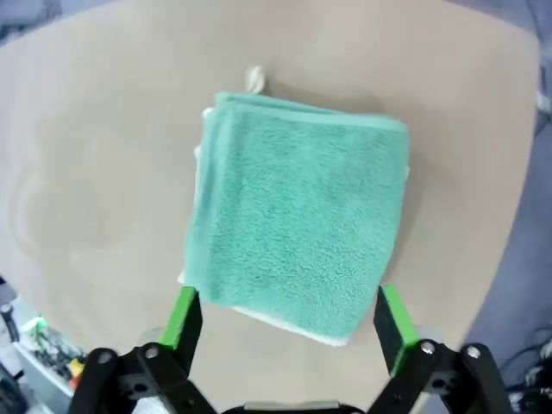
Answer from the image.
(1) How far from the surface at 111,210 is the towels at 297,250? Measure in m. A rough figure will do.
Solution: 0.27
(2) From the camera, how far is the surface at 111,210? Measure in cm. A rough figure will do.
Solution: 38
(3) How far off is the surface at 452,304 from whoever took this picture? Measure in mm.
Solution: 264
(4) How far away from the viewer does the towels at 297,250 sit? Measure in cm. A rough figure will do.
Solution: 26
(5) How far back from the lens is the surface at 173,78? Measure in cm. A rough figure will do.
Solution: 31
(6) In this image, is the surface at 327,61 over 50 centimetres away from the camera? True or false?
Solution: False.
